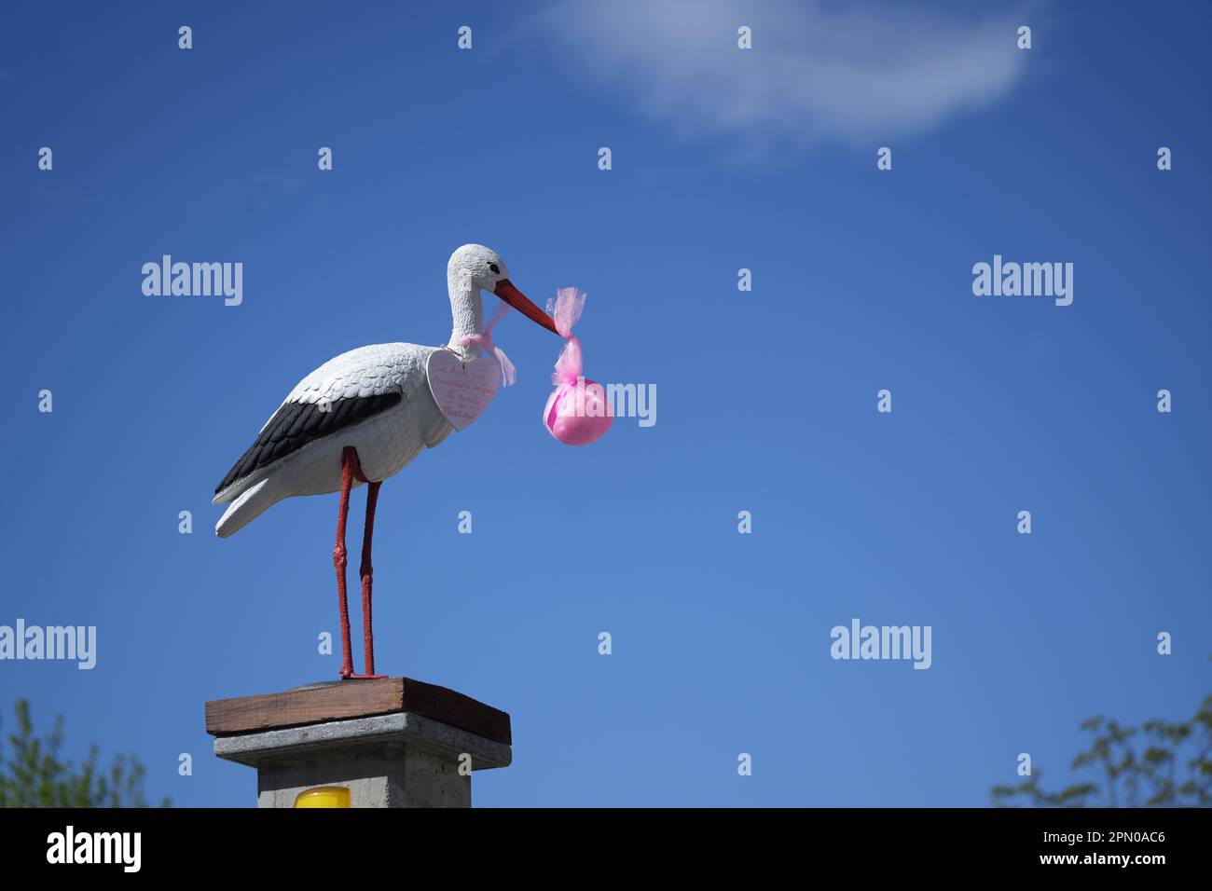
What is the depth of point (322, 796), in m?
7.867
